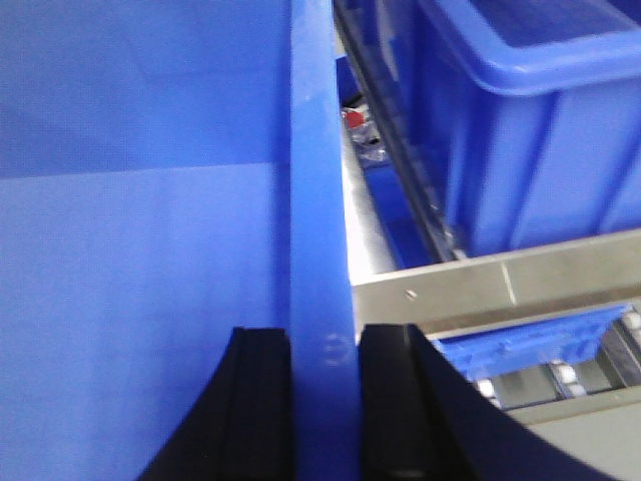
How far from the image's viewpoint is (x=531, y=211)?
0.330m

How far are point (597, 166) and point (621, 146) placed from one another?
0.057 ft

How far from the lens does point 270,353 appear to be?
0.098m

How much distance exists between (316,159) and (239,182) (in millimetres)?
216

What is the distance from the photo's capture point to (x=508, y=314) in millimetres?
389

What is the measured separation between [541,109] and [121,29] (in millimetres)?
226

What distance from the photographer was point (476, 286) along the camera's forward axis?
0.374 meters

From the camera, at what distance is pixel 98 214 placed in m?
0.304

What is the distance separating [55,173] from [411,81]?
273 millimetres

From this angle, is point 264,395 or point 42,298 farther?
point 42,298

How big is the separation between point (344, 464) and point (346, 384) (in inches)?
0.59

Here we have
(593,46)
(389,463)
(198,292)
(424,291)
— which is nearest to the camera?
(389,463)

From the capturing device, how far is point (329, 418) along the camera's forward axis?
96 mm

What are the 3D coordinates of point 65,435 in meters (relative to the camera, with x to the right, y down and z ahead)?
(-0.127, 0.106, 0.250)

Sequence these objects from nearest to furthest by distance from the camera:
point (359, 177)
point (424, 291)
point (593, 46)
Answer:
point (593, 46), point (424, 291), point (359, 177)

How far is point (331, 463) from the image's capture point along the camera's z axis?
0.091m

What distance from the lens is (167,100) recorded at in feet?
0.926

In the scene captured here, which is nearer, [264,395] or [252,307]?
[264,395]

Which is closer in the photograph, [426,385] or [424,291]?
[426,385]

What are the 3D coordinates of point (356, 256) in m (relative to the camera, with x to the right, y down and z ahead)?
(0.027, 0.025, 0.378)

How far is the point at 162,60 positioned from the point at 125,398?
18.3 cm

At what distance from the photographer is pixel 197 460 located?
0.071m

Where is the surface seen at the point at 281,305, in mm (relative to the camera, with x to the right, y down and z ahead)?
(-24, 50, 306)
